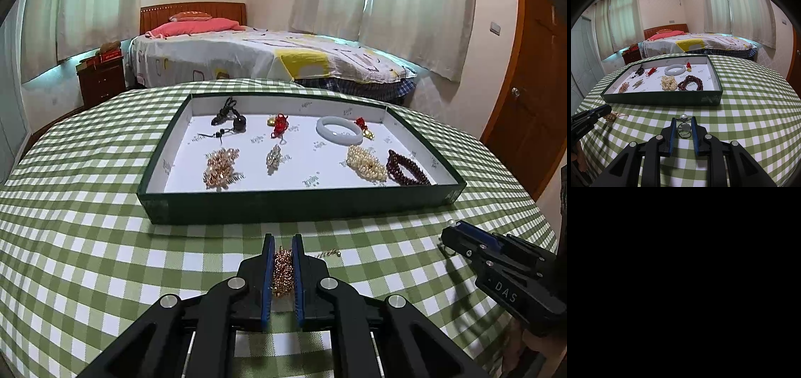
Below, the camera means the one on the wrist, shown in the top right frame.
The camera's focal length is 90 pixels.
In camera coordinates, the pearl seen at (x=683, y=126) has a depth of 0.126 m.
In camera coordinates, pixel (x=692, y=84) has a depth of 0.213 m.
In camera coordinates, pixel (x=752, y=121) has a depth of 0.117 m.
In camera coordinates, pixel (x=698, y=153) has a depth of 0.064 m.
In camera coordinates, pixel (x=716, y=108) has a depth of 0.153 m.
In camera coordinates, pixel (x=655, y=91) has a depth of 0.148 m.
